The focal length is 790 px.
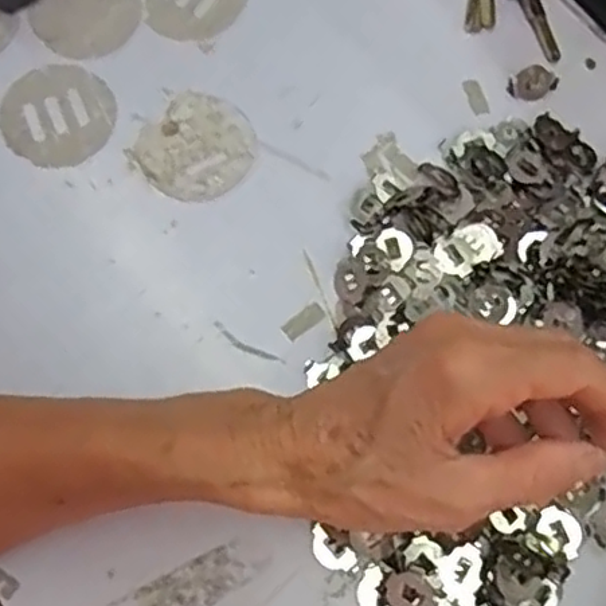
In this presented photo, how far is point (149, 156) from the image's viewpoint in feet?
1.225

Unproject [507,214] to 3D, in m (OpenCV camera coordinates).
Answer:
(0.093, -0.040, 0.365)

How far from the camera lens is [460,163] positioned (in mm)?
372

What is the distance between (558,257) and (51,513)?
240 millimetres

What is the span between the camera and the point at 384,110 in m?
0.385

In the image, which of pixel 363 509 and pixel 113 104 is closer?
pixel 363 509

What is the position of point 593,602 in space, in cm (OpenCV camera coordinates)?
(11.5, 11.9, 32.2)

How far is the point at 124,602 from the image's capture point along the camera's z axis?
315 millimetres

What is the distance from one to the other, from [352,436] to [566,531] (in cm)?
11.9

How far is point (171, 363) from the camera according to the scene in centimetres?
34.2

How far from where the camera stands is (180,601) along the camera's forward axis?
1.039 ft

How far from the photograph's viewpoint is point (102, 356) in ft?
1.140

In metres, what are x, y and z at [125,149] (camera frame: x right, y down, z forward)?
(-0.085, -0.073, 0.374)

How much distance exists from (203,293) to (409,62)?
0.507ft

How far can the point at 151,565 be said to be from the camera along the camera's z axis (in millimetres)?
320

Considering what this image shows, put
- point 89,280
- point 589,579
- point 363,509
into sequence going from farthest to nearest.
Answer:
point 89,280, point 589,579, point 363,509

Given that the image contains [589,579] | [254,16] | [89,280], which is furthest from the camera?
[254,16]

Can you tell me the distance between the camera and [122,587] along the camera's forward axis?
317mm

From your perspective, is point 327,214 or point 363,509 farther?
point 327,214

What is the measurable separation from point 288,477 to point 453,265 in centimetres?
13.8

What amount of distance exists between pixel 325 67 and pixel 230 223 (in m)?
0.095

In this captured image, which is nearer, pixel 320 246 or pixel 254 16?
pixel 320 246

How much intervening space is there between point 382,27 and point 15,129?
18.7 centimetres
